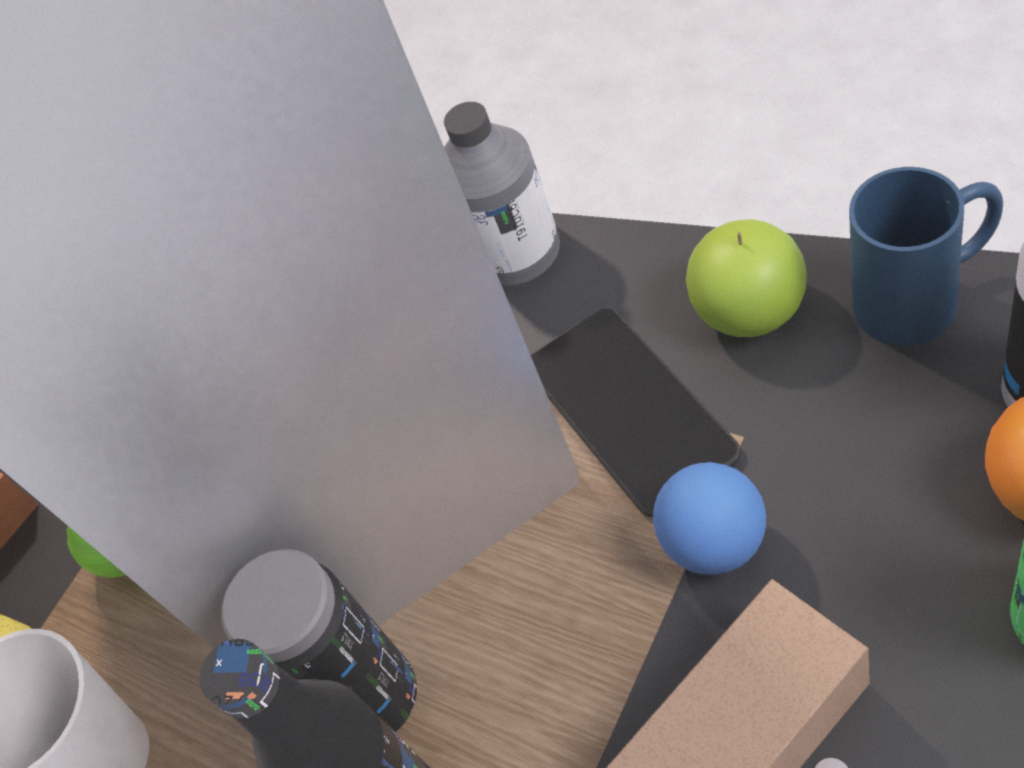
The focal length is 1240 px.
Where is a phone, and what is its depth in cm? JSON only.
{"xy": [629, 406], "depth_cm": 82.7}
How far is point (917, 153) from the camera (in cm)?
170.1
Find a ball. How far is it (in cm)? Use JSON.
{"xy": [709, 518], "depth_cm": 70.7}
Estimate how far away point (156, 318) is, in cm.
53.3
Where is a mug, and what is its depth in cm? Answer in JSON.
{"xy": [914, 276], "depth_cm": 75.0}
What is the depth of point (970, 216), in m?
1.62
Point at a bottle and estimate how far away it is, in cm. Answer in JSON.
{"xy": [299, 715], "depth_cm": 56.5}
